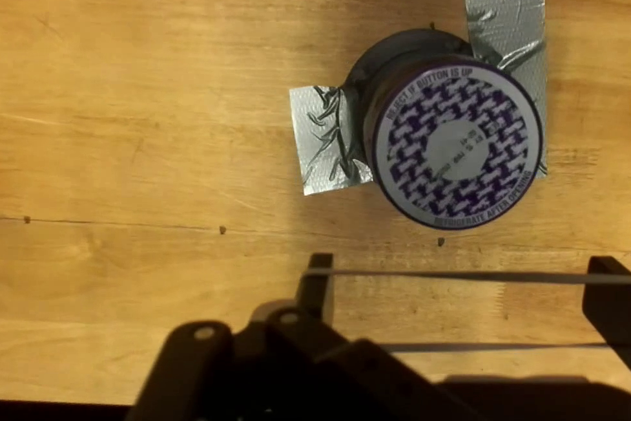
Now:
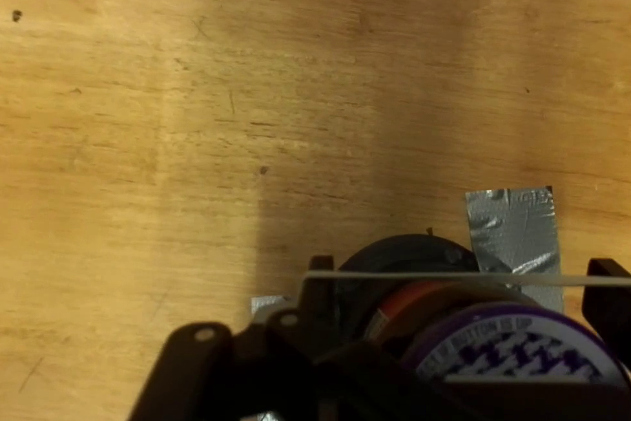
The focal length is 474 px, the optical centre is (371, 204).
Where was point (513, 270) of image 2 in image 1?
[503, 57]
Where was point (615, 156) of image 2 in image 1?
out of view
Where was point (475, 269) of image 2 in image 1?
[468, 55]
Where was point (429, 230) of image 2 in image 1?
[431, 24]
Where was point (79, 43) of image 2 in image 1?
out of view
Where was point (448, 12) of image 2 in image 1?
out of view
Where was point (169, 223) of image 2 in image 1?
[216, 29]
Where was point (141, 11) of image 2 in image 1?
out of view
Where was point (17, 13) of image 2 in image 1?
out of view
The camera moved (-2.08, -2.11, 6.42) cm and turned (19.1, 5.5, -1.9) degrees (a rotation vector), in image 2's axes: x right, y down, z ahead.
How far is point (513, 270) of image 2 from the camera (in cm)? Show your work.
Same point in image 1: (503, 57)
Lens distortion: small
With the camera's turn undone = (503, 57) rotated by (-19.1, -5.5, 1.9) degrees = (452, 224)
Disparity in x = 452 - 513 = -61 px
Pixels from centre = 452 - 371 = 81 px
Depth = (focal length · move right - pixels from centre · move ahead) / disparity = (474 · (-2.08) - 81 · 6.42) / (-61) = (-985.92 - 520.02) / (-61) = -1505.94 / (-61) = 24.7 cm
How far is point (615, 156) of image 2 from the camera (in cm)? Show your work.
Same point in image 1: out of view, so can't triangulate
Estimated depth ≈ 25.8 cm
